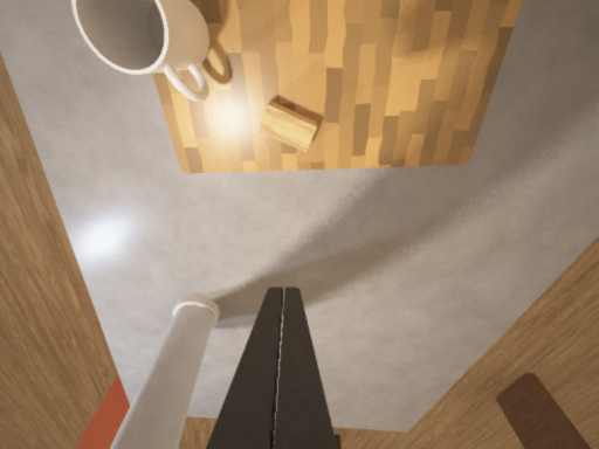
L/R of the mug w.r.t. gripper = left
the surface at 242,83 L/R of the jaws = left
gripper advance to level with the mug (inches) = 11.3
